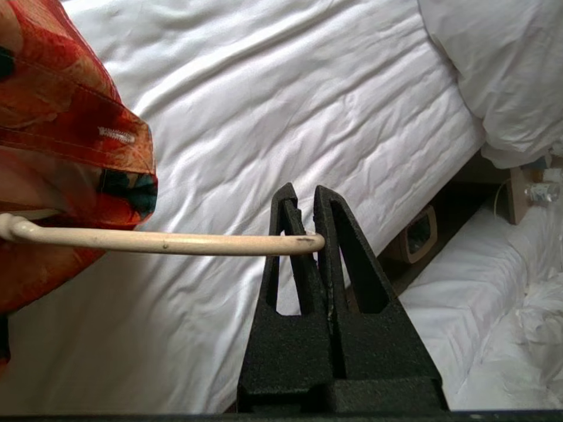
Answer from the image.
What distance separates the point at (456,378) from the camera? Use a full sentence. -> The point at (456,378) appears at a camera distance of 1.069 meters.
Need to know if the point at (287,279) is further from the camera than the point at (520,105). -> no
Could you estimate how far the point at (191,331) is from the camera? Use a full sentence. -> From where the picture was taken, the point at (191,331) is about 0.491 meters away.
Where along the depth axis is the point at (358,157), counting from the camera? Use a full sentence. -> The point at (358,157) has a depth from the camera of 0.686 meters.
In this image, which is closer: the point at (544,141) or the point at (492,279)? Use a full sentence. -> Of the point at (544,141) and the point at (492,279), the one in front from the camera's view is the point at (544,141).
